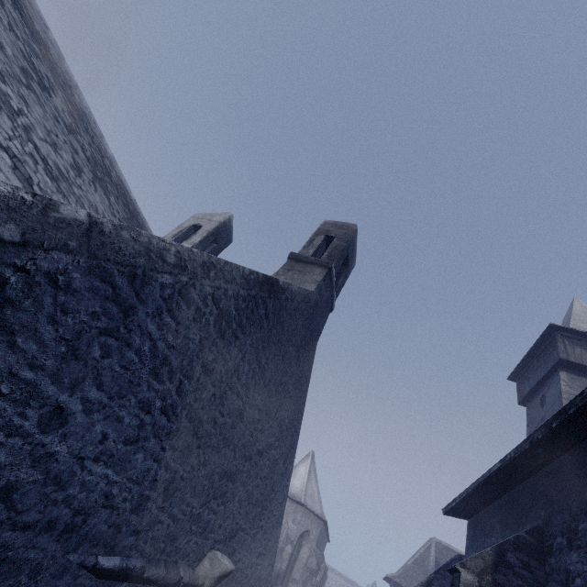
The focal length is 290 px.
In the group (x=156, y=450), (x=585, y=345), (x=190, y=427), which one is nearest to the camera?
(x=156, y=450)

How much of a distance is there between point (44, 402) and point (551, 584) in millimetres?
7293

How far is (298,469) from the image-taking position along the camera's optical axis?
1016 inches

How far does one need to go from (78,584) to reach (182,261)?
10.9ft

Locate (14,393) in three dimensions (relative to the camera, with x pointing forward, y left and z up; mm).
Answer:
(1877, 1786, -642)

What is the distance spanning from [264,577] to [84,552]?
7.90 meters

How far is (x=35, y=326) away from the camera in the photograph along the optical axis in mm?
1878

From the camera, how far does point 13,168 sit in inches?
145

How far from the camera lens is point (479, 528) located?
7973mm

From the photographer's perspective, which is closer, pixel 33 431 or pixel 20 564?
pixel 33 431

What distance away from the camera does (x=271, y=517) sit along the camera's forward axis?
7.89 metres

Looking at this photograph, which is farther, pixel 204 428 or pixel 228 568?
pixel 228 568

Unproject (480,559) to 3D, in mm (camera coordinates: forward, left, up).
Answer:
(4973, -3162, -4499)

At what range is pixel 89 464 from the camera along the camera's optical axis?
2.56m

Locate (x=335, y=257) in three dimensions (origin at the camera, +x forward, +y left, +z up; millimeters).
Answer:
(8492, -1207, 1048)

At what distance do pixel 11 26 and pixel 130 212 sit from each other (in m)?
4.10

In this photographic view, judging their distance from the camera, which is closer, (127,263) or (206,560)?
(127,263)

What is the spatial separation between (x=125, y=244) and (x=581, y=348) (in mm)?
16103

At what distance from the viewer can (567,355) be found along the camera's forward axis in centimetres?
1153

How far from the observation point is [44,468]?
2205 mm

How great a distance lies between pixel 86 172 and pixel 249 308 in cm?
474

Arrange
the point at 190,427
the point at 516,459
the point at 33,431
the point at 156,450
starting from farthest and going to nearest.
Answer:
the point at 516,459 → the point at 190,427 → the point at 156,450 → the point at 33,431

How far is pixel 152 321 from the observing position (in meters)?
2.75
